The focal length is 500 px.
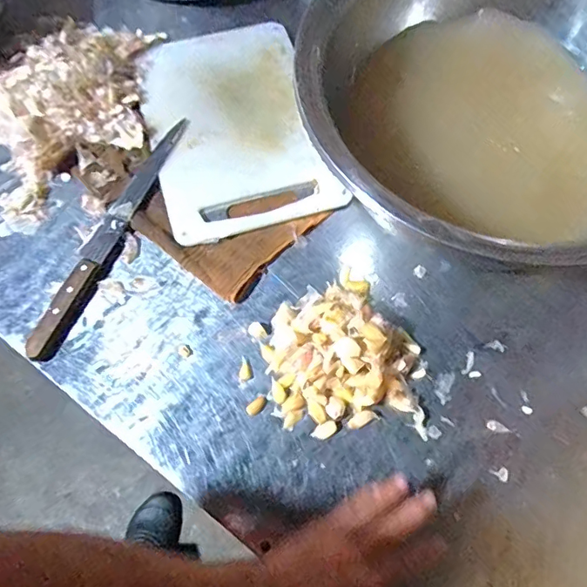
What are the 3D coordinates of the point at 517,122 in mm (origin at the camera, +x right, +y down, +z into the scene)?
(311, -236, 682)

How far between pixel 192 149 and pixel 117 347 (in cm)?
28.5

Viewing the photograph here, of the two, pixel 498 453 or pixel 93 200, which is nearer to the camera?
pixel 498 453

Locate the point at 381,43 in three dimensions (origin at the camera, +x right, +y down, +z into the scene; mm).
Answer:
(126, -356, 716)

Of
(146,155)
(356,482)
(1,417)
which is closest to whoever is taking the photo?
(356,482)

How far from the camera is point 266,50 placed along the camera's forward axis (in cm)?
77.8

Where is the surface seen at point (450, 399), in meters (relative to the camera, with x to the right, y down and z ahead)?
(0.180, 0.122, 0.558)

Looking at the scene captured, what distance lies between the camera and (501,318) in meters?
0.600

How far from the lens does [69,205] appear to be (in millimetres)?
670

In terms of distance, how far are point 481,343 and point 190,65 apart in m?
0.581

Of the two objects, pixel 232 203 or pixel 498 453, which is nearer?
pixel 498 453

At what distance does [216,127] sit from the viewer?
2.303 feet

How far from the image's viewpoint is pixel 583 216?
0.643 meters

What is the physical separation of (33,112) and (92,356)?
1.144ft

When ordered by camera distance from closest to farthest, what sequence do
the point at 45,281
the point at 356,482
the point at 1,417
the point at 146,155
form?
the point at 356,482
the point at 45,281
the point at 146,155
the point at 1,417

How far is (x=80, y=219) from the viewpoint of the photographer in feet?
2.160

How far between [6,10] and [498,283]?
0.743 m

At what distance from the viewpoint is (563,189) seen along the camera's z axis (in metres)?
0.650

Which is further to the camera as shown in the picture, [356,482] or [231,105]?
[231,105]

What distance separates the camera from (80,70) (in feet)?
2.271

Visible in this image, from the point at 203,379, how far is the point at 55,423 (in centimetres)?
98.7

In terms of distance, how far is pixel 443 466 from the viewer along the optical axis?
0.531 metres

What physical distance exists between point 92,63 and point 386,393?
0.591 meters
